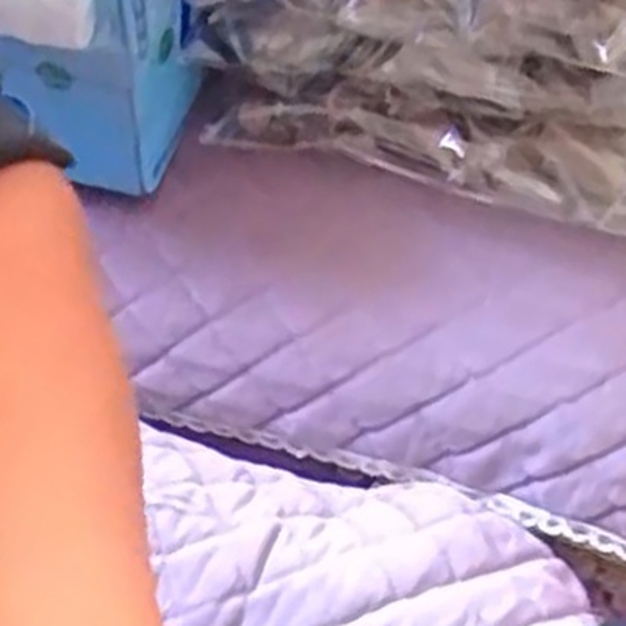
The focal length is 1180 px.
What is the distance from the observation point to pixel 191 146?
599 millimetres

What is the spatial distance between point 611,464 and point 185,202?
24.5 cm

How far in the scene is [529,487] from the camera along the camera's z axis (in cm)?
57.0

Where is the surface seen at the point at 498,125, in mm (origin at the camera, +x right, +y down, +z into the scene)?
(91, -91, 577)

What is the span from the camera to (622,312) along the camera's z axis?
22.64 inches

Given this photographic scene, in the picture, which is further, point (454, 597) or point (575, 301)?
point (575, 301)

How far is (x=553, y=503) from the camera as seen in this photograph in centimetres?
56.9

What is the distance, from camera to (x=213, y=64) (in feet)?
1.889

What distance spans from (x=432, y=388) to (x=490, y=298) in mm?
52

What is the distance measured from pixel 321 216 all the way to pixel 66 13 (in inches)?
6.32

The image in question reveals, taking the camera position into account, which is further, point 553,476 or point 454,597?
point 553,476

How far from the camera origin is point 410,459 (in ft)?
1.906

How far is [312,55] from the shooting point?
571mm

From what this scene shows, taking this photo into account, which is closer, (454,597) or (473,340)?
(454,597)

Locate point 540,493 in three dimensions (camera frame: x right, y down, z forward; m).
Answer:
(0.110, 0.087, 0.570)

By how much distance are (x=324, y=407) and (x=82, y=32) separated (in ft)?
0.695

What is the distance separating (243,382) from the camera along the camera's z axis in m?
0.586

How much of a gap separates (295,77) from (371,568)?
0.236 meters

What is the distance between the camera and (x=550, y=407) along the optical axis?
566 millimetres

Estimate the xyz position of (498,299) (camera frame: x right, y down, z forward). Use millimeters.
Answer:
(90, -6, 571)

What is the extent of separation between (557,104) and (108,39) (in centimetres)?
21.3
